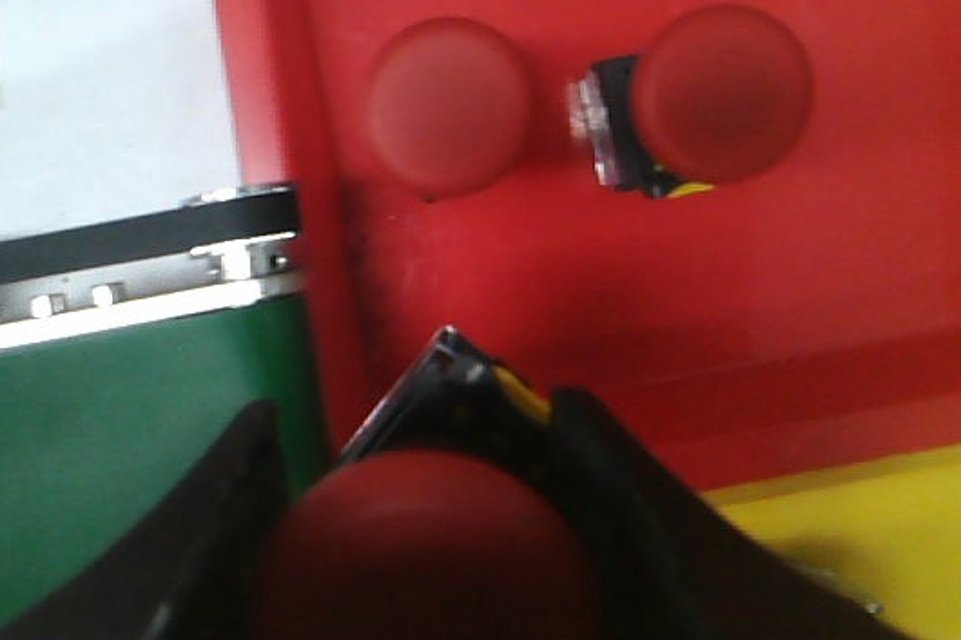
[request] Pulling the red button located at [722, 93] to centre it in the picture: is the leading edge its right or left side?
[reply] left
[request] Suppose the planner flips the frame vertically. Which side, right or left, holds the red tray located at [789, 320]?
[reply] right
